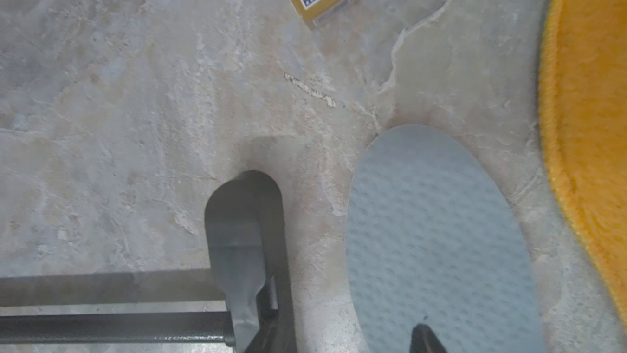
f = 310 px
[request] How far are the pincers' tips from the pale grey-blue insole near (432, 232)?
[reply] 0.078 m
